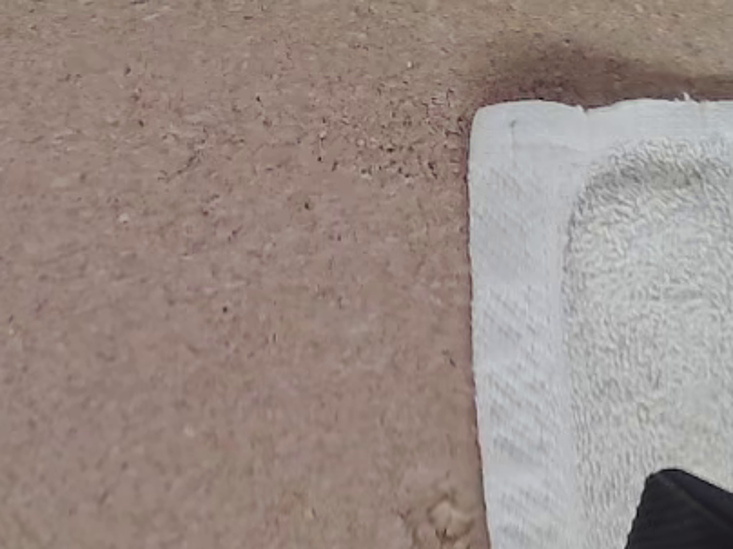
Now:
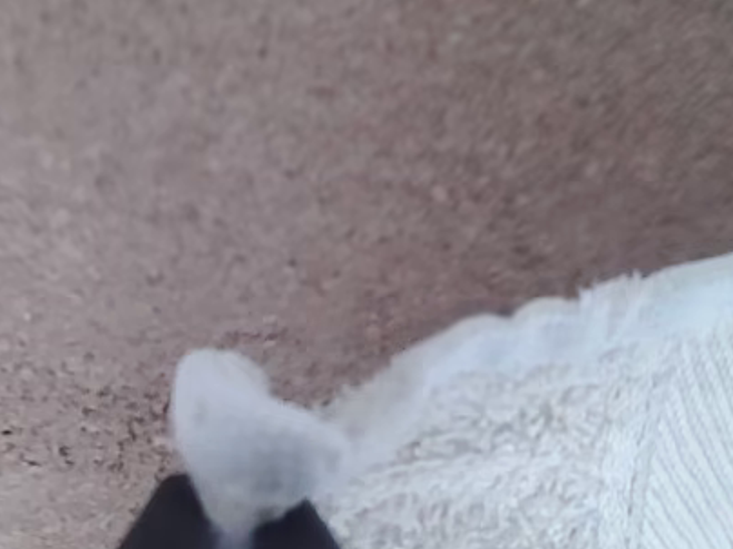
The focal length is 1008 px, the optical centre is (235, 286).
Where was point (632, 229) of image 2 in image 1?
out of view
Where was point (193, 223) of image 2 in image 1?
[509, 13]
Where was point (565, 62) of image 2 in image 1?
out of view
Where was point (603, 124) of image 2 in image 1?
out of view
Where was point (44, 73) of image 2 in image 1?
out of view
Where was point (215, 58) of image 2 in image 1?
out of view
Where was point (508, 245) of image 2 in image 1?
[684, 42]
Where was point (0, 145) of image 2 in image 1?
out of view
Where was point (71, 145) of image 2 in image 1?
out of view
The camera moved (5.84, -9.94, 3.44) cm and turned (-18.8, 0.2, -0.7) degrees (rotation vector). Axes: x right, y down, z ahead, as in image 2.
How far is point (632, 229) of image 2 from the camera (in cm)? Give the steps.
Same point in image 1: out of view, so can't triangulate
Depth ≈ 12.1 cm
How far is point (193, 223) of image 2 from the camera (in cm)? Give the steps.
Same point in image 1: (509, 13)
Lens distortion: too large to triangulate
Depth ≈ 11.9 cm
